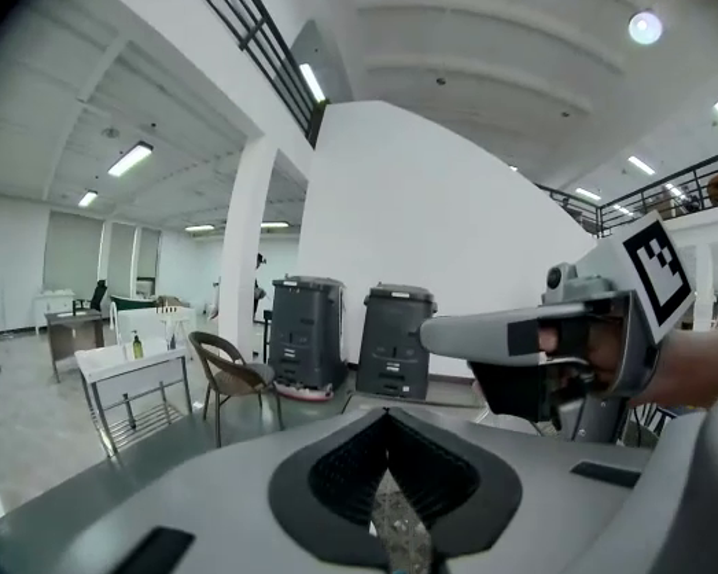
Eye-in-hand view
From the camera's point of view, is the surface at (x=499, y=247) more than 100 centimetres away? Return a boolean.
True
